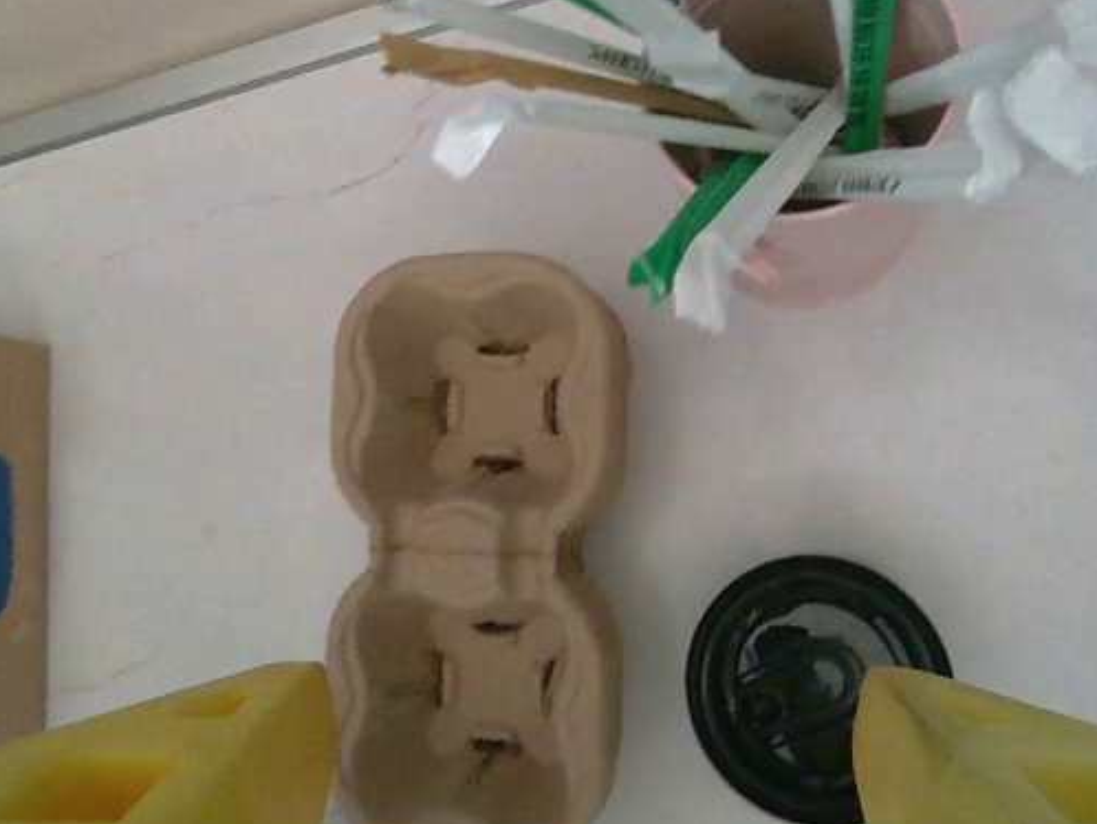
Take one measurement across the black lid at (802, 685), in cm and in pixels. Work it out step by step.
True span ~ 9.1 cm
Endpoints: (738, 791), (872, 571)
Span in pixels = sqrt((872 - 738)**2 + (791 - 571)**2) = 258 px
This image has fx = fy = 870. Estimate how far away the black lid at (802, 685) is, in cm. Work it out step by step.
Distance from the camera = focal length * true span / span in pixels = 870 * 9.1 / 258 = 30.7 cm
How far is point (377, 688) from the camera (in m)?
0.318
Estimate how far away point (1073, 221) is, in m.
0.337
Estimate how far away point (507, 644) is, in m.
0.337
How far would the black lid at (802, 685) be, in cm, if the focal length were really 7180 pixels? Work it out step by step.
Distance from the camera = focal length * true span / span in pixels = 7180 * 9.1 / 258 = 253.2 cm
